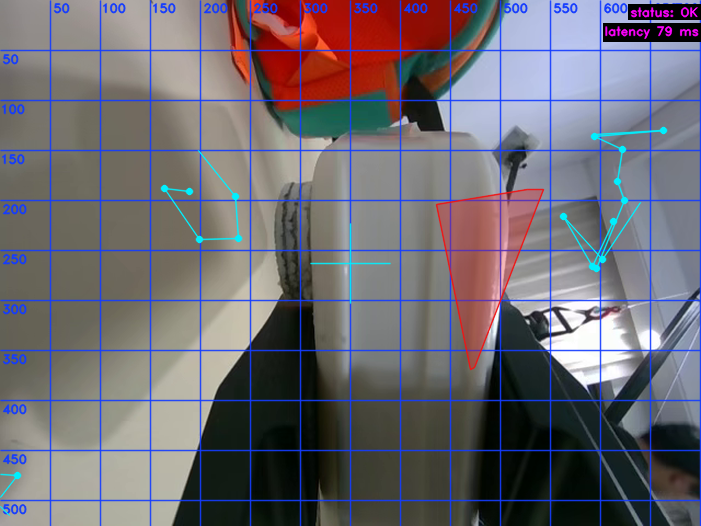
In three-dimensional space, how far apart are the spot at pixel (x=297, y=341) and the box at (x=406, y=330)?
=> 17 mm.
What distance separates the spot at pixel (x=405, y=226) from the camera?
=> 61 mm.
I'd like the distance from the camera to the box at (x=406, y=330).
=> 61 mm.
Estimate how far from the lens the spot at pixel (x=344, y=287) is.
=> 61 mm.
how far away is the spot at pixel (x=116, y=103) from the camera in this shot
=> 152 mm.
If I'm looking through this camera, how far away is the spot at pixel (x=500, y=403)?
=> 60 mm.
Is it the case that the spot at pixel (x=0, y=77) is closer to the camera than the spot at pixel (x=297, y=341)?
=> Nope.
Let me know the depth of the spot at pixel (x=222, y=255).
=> 209 mm.
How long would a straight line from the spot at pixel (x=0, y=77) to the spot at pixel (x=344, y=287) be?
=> 113 mm.
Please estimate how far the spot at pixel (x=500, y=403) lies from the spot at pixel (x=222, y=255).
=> 172 mm.
